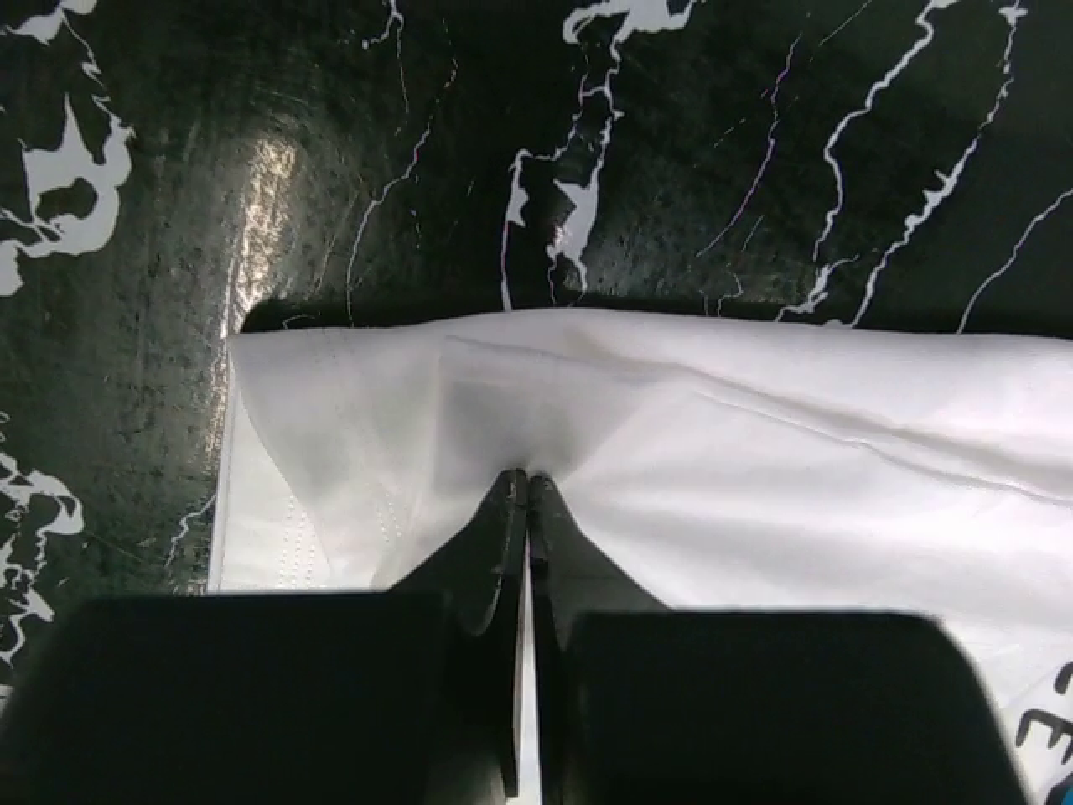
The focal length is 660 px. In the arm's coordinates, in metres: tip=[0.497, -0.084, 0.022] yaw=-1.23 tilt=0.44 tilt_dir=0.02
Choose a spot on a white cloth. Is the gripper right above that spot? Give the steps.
White cloth: pixel (750, 465)
Going straight down, the gripper lands at: (526, 476)
Gap right in the image ≈ 0.052 m
Gap up in the image ≈ 0.005 m
Image right, in the arm's axes = (cos(yaw), sin(yaw)) = (cos(-1.23), sin(-1.23)) = (0.334, -0.942)
Image up, in the arm's axes = (-sin(yaw), cos(yaw)) = (0.942, 0.334)
Move = gap right × image right + gap up × image up = 0.052 × (0.334, -0.942) + 0.005 × (0.942, 0.334) = (0.022, -0.047) m
Goal = tip + move = (0.497, -0.084) + (0.022, -0.047) = (0.519, -0.131) m
Distance to move = √(0.022² + (-0.047)²) = 0.052 m
Lined up (within 0.02 m)? 0.052 ≥ 0.02, so no
